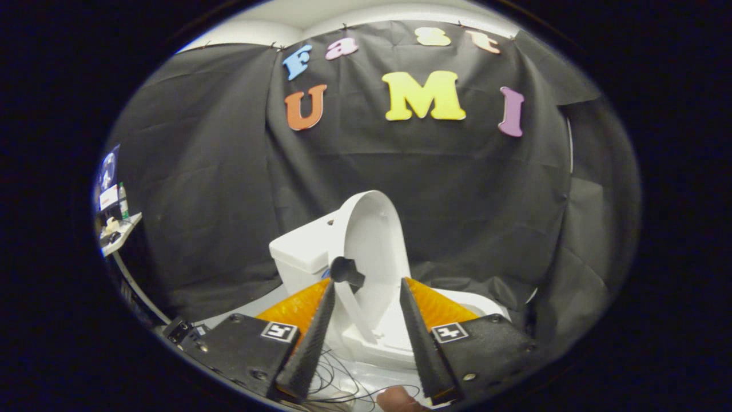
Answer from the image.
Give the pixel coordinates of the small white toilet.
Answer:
x=300, y=252
